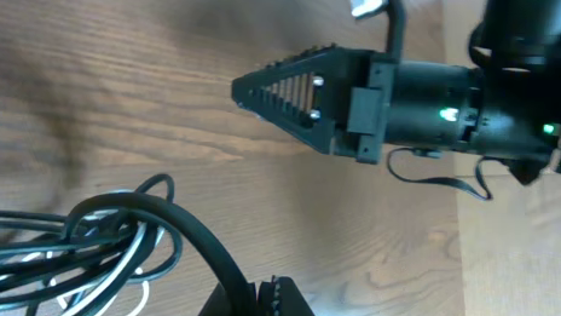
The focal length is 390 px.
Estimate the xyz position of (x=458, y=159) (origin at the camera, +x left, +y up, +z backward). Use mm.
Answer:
(-397, -3, -900)

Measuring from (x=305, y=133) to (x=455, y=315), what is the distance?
0.787 meters

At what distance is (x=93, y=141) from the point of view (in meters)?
0.311

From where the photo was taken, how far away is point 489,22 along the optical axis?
0.774ft

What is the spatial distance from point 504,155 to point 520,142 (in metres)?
0.014

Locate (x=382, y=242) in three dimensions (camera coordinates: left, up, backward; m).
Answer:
(-0.164, -0.137, -0.646)

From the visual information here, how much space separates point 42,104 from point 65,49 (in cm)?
4.9

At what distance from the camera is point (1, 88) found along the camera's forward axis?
0.264m

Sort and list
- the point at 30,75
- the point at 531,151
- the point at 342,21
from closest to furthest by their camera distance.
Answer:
the point at 531,151 → the point at 30,75 → the point at 342,21

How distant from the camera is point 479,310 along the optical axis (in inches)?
34.45

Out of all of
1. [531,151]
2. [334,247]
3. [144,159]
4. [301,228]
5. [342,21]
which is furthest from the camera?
[342,21]

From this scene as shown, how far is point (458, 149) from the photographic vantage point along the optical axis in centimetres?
25.6

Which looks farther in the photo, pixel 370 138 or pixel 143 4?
pixel 143 4

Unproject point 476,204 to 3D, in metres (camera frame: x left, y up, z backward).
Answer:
(-0.427, -0.100, -0.880)

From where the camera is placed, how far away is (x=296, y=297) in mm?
80

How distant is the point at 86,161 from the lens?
30.5 cm

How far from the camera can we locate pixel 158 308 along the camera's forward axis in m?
0.344

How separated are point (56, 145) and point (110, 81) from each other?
71 mm

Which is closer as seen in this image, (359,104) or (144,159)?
(359,104)

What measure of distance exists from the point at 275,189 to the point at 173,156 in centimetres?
14.3

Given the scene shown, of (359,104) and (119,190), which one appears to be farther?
(119,190)

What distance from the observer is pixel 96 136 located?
31.3 centimetres

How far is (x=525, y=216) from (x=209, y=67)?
738 mm
